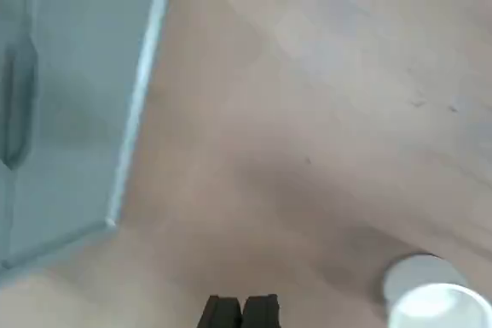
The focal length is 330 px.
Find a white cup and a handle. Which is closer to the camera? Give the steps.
White cup: pixel (443, 325), depth ≈ 36.5 cm
Handle: pixel (20, 57), depth ≈ 24.6 cm
Depths: 24.6 < 36.5
Answer: handle
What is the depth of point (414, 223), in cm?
38.3
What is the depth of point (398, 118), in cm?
35.7
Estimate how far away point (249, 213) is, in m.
0.422
